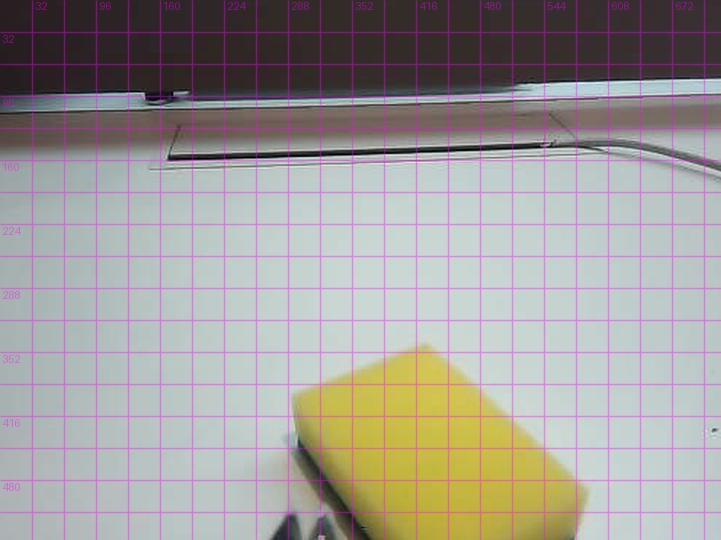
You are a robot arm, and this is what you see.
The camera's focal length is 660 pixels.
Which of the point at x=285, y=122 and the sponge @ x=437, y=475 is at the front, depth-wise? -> The sponge @ x=437, y=475.
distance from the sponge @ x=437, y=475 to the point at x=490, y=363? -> Approximately 11.4 cm.
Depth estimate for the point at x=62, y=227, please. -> Approximately 47.9 cm.
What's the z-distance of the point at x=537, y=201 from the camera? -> Approximately 51.8 cm.
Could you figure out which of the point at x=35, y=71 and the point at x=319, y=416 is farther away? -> The point at x=35, y=71.
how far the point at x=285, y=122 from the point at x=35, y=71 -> Approximately 24.1 cm.
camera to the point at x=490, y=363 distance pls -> Approximately 35.1 cm.
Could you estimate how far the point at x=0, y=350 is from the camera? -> Approximately 36.2 cm.
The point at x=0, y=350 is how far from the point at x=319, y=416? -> Approximately 19.6 cm.
